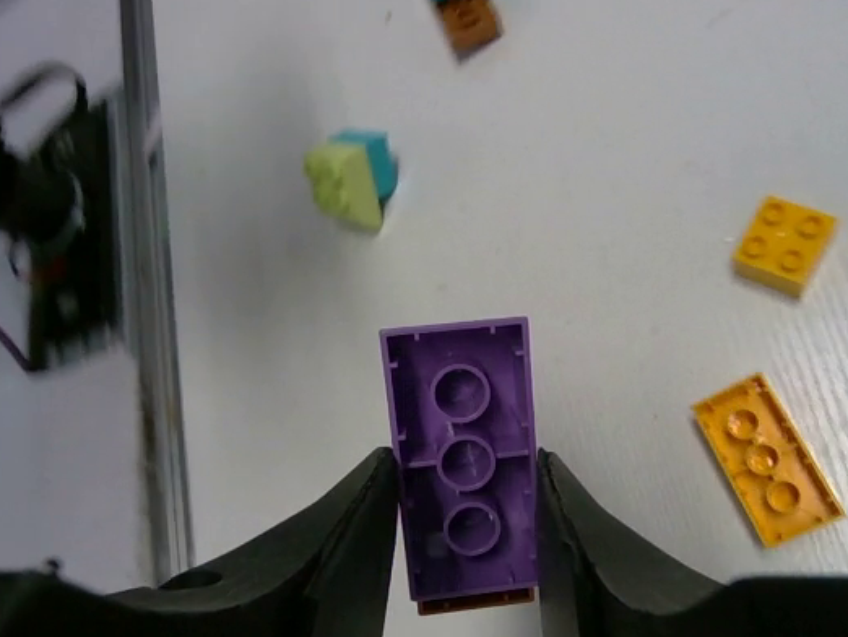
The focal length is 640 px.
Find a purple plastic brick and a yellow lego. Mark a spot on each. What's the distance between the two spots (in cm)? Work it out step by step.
Purple plastic brick: at (460, 376), depth ≈ 14.4 cm
Yellow lego: at (782, 489), depth ≈ 24.9 cm
Difference across the image ≈ 12.8 cm
Depth difference = 24.9 − 14.4 = 10.5 cm
Distance = √(difference across the image² + depth difference²) = √(12.8² + 10.5²) = 16.6 cm
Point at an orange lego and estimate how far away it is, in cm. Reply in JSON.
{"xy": [471, 23], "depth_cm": 36.7}
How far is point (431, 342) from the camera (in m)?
0.142
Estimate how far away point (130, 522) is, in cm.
42.3
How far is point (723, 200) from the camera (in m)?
0.299
